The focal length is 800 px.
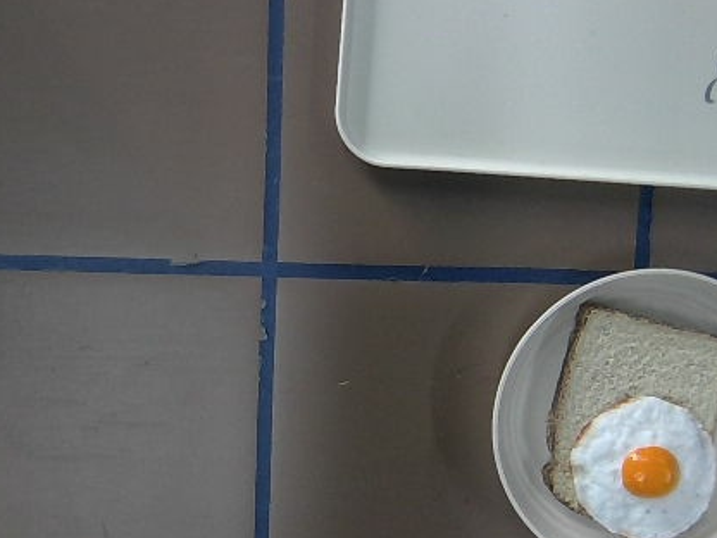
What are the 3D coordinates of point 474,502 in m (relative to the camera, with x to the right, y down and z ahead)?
(0.077, 0.156, 0.539)

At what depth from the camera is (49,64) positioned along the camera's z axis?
49.1cm

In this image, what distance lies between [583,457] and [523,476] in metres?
0.040

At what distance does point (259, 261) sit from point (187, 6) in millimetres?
166

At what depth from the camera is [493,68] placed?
20.18 inches

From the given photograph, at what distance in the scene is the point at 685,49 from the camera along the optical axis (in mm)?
523

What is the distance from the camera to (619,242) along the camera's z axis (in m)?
0.532

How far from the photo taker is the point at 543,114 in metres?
0.518

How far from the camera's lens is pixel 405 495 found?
53.4 cm

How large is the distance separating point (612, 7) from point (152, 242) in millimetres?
324

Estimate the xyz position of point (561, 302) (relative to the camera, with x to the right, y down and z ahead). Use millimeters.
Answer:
(123, 21, 502)

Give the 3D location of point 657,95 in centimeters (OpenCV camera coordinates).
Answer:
(18.7, -10.9, 52.4)

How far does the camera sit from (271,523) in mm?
528

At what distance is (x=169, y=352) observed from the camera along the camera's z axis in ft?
1.682

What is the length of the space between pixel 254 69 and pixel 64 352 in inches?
8.65

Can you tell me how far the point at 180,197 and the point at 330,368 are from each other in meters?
0.147

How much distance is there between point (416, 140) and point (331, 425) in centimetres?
19.2

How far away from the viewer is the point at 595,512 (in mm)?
521
